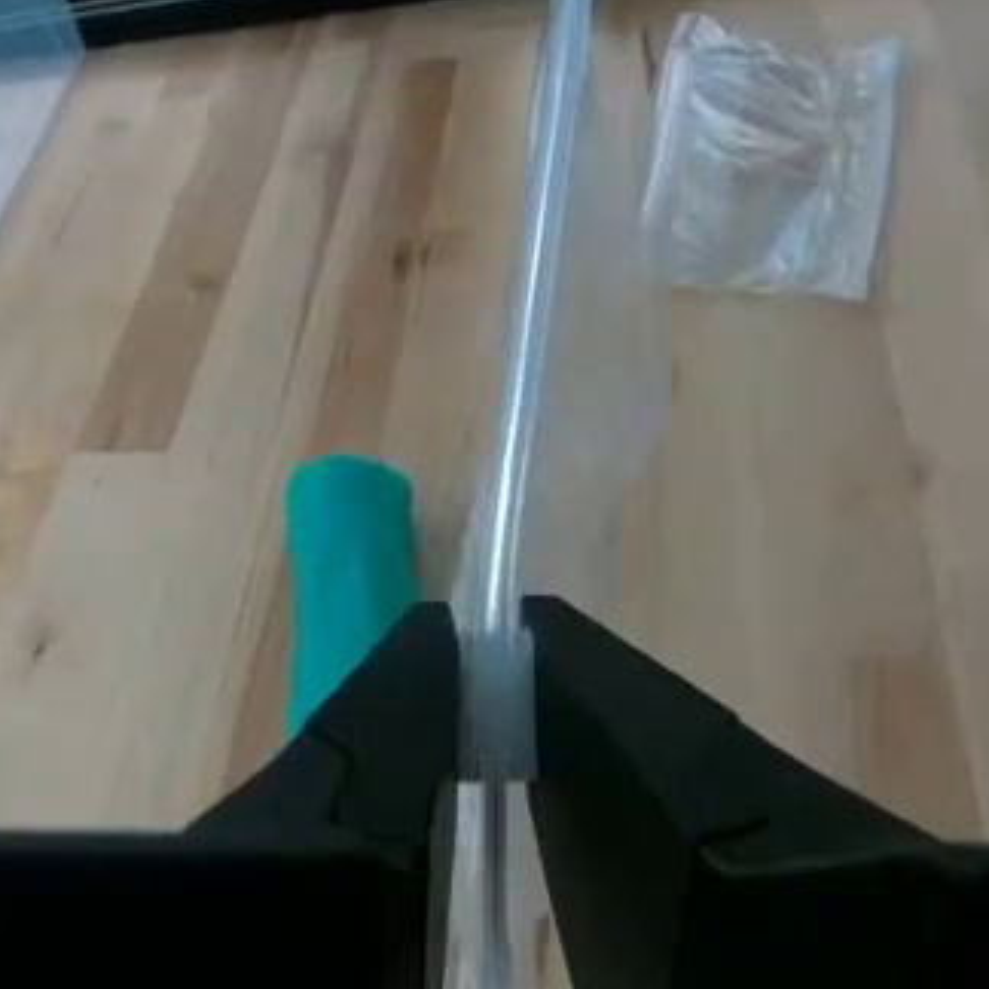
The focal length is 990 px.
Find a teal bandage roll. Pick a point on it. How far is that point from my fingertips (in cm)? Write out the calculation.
Where the fingertips would meet: pixel (476, 647), depth ~ 11.0 cm
Teal bandage roll: pixel (349, 496), depth ~ 31.6 cm
Ahead = object depth - fingertip depth = 31.6 - 11.0 = 20.6 cm
Right of the fingertips ~ -2.1 cm
Down from the fingertips ~ -1.2 cm
Total distance = sqrt(ahead**2 + right**2 + down**2) = sqrt(20.6**2 + (-2.1)**2 + (-1.2)**2) = 20.7 cm
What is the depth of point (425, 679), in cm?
8.3
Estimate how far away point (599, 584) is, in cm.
31.9
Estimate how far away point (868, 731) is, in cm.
27.4
